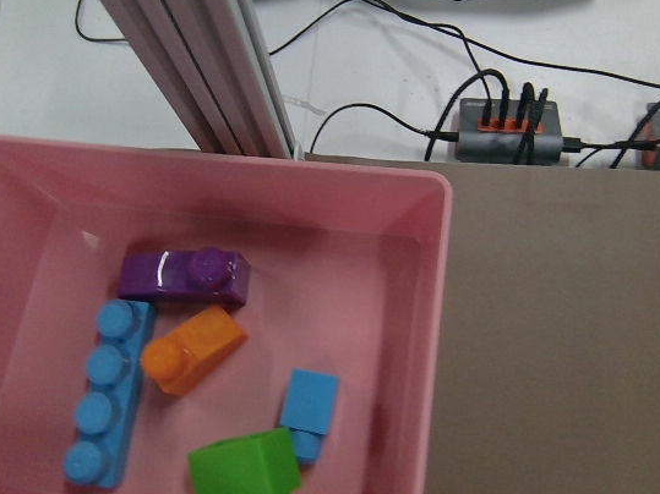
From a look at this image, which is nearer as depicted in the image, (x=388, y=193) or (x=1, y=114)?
(x=388, y=193)

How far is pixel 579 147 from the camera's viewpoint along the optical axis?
52.5 centimetres

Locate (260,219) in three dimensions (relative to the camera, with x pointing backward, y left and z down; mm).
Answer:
(-441, 55, -22)

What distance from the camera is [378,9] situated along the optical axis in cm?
62.2

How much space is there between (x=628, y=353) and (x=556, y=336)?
49 mm

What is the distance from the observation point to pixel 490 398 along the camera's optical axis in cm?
39.4

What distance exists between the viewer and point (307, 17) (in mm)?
629

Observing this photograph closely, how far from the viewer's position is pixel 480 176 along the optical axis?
1.450 ft

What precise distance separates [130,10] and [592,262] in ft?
1.131

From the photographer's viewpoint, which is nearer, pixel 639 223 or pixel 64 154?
pixel 64 154

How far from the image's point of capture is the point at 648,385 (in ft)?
1.271

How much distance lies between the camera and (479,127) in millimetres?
536

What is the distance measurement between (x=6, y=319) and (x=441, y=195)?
33.5cm

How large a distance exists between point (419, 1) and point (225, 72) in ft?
1.261

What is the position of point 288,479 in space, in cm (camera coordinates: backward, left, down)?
(-33.7, 2.5, 13.8)

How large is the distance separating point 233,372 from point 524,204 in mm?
252

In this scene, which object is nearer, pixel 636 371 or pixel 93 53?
pixel 636 371

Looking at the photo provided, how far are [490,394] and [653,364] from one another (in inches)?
4.42

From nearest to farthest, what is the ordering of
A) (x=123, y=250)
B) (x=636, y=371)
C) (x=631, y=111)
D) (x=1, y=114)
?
1. (x=636, y=371)
2. (x=123, y=250)
3. (x=631, y=111)
4. (x=1, y=114)

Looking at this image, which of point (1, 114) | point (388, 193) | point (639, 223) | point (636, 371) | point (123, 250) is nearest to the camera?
point (388, 193)

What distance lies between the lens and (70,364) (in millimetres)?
428

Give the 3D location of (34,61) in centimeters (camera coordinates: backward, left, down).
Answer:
(-65.0, 34.4, -21.6)

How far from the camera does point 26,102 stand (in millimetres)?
634
